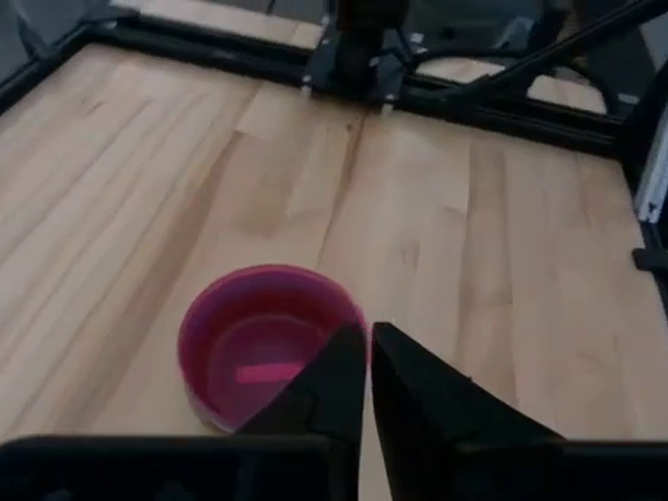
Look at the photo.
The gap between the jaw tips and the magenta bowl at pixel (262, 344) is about 9.2 inches.
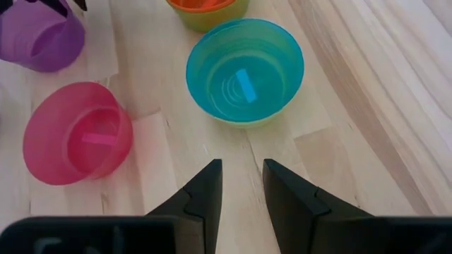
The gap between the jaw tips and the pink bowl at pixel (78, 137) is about 10.5 inches.
